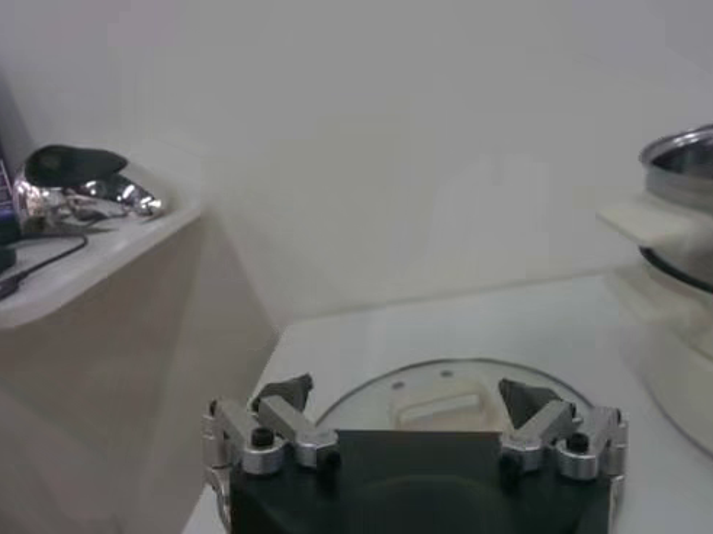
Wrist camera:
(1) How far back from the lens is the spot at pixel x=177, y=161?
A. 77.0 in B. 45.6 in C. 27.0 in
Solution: C
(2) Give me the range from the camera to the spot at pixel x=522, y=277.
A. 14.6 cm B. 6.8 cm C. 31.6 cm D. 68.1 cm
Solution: D
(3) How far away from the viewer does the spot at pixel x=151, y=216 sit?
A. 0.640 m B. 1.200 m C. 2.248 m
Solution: A
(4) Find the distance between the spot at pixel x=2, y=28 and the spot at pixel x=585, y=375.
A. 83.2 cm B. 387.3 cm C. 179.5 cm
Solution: A
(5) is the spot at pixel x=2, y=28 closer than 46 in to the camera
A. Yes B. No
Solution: A
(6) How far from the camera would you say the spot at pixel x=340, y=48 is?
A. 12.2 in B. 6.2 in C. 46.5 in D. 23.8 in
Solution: D
